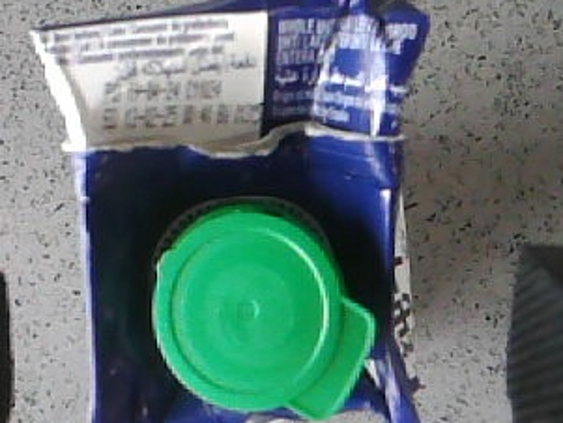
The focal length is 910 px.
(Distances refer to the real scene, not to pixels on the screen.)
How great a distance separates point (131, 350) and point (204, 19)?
0.194ft

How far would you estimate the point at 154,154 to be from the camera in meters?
0.155

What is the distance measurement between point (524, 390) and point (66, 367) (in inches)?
10.11

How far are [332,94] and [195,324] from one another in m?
0.045

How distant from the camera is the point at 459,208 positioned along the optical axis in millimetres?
348

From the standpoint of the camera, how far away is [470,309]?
1.134 ft

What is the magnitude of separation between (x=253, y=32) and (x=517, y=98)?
8.61 inches

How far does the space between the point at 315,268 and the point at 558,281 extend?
54 millimetres

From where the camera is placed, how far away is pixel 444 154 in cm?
35.0

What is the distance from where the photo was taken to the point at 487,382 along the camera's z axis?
0.344m

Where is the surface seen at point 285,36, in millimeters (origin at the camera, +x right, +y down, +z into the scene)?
(1, -30, 155)

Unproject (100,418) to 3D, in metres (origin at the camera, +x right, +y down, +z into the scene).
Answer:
(-0.031, 0.035, 0.164)

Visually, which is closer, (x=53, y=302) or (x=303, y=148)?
(x=303, y=148)

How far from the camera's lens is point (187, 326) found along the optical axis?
15.5 cm

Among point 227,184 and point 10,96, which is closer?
point 227,184

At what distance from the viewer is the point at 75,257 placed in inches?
13.80

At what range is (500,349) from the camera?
0.345 meters

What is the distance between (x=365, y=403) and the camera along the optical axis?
16.1 cm

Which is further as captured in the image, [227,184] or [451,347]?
[451,347]

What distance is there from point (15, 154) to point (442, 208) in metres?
0.164

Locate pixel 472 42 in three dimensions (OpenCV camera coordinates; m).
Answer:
(0.075, -0.066, 0.353)
